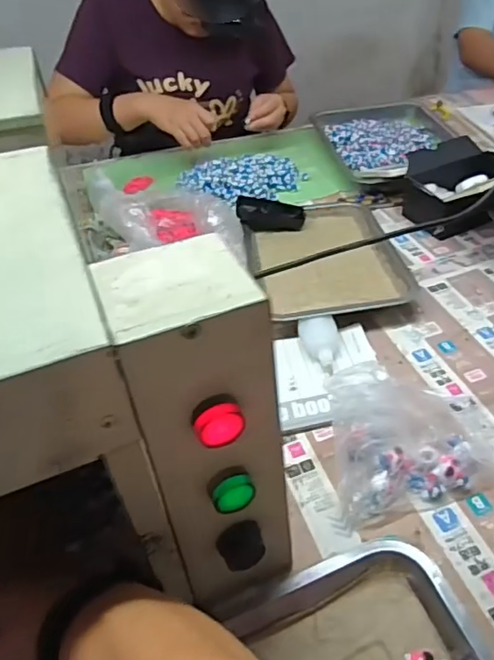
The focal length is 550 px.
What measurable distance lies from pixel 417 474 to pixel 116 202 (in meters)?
0.571

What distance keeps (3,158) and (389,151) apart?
0.756m

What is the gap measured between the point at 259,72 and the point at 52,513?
985 millimetres

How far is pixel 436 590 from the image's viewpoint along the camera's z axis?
42.1 centimetres

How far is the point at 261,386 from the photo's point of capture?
33.1 cm

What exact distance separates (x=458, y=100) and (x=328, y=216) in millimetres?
585

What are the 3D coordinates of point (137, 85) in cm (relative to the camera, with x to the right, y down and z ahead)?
(-20.3, -47.4, 107.8)

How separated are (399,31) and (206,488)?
7.764 ft

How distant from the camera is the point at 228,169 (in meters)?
0.976

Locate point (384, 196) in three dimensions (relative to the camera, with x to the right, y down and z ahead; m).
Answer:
(0.235, -0.228, 0.903)

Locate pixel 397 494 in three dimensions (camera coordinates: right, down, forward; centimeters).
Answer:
(13.8, 14.8, 49.5)

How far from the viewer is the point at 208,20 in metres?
1.001

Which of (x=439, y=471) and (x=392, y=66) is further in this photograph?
(x=392, y=66)

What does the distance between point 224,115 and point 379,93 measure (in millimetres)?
1523

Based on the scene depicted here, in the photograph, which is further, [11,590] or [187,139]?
[187,139]

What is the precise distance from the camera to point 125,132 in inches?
40.39

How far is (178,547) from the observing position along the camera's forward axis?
1.294 feet

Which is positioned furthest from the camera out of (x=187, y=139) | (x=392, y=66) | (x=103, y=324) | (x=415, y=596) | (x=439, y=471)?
(x=392, y=66)

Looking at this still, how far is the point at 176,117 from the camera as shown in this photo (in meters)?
0.984

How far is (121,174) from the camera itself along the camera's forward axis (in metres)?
1.069

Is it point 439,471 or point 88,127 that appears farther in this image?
point 88,127

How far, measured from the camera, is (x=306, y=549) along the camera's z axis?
483 mm

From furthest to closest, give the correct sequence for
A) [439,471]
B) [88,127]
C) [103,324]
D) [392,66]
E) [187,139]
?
[392,66]
[88,127]
[187,139]
[439,471]
[103,324]
